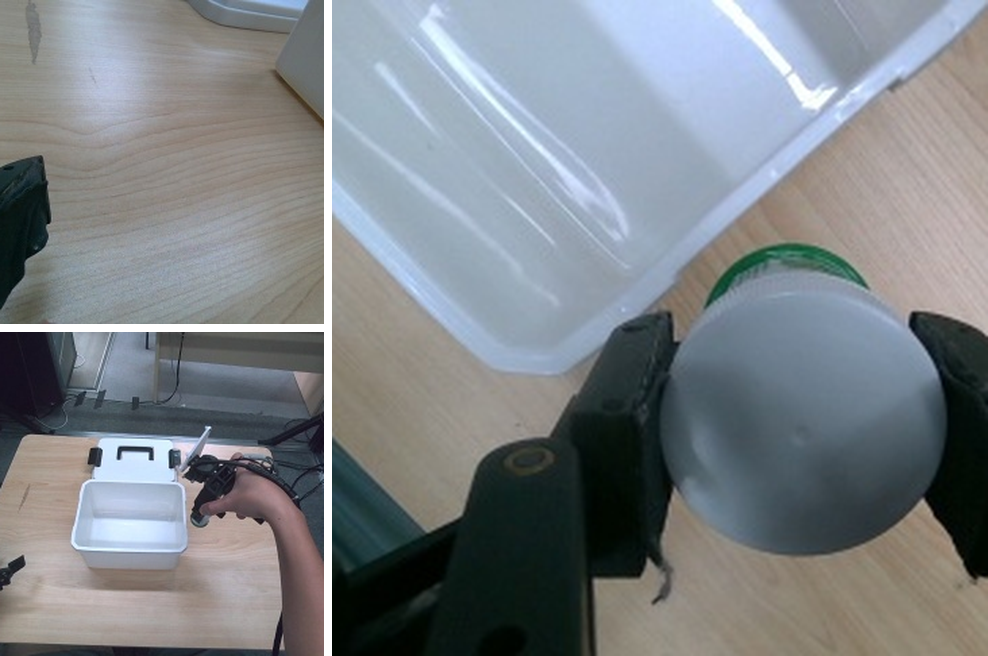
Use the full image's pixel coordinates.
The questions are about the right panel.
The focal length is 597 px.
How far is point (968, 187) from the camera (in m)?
0.265
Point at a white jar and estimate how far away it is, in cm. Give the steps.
Position in the image: (801, 417)
Edges: (697, 513), (894, 315)
Size in the image = sqrt((894 - 697)**2 + (513 - 315)**2) = 279 px
Physical size ~ 4.0 cm
Distance = focal length * physical size / size in the image = 597 * 4.0 / 279 = 8.6 cm
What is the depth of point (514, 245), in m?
0.274
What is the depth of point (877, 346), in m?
0.082
